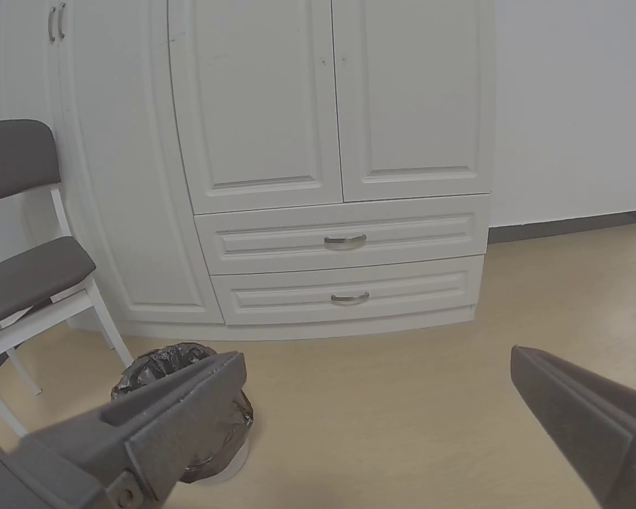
Point column 248, row 347 lies at roughly 93.0 cm from the camera.
The distance from the camera to point column 377, row 189 is 68.0 cm.
From the viewpoint of this photo, point column 232, row 28 is 53.0 cm away.
